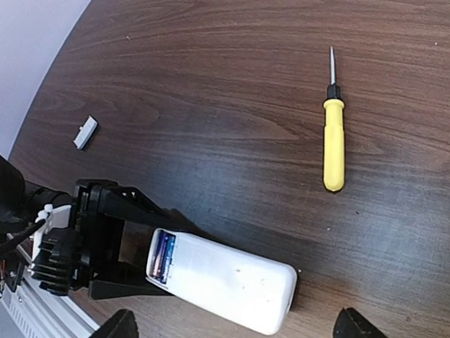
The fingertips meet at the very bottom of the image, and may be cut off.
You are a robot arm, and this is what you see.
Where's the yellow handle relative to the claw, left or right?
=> Right
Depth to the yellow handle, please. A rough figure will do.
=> Around 242 millimetres
